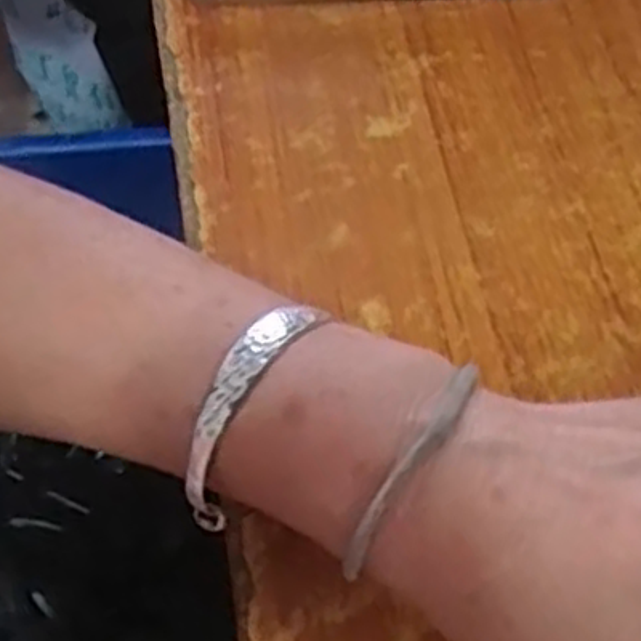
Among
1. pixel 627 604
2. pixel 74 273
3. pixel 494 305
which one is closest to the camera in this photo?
pixel 627 604

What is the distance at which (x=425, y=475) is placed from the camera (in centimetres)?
22.9

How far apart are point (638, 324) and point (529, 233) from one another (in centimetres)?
4.5

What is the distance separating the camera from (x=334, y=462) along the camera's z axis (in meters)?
0.231

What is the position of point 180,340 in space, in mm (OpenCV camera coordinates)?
(-34, 5, 250)

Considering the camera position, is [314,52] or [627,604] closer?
[627,604]

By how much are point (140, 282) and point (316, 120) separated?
0.125 metres

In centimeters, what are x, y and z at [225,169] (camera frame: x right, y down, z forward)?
(-3.3, -5.2, 35.0)

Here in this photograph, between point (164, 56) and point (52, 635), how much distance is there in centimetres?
43.3

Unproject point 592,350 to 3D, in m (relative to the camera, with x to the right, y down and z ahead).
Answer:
(0.082, 0.009, 0.312)

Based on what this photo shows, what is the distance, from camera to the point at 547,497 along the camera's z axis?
0.736 ft

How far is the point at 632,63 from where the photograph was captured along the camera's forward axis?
36.7cm

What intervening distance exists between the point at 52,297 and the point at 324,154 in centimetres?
12.7

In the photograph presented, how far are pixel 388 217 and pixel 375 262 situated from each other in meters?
0.018

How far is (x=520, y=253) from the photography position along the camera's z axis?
331 millimetres

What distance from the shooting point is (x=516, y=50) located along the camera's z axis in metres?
0.372

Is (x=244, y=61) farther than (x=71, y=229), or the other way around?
(x=244, y=61)

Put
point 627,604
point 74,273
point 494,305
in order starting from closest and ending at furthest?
point 627,604, point 74,273, point 494,305

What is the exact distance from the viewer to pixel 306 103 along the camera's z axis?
36.2 centimetres

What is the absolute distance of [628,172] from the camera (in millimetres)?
344

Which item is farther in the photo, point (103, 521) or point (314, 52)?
point (103, 521)

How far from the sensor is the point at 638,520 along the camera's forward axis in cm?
21.8

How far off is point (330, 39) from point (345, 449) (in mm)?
193
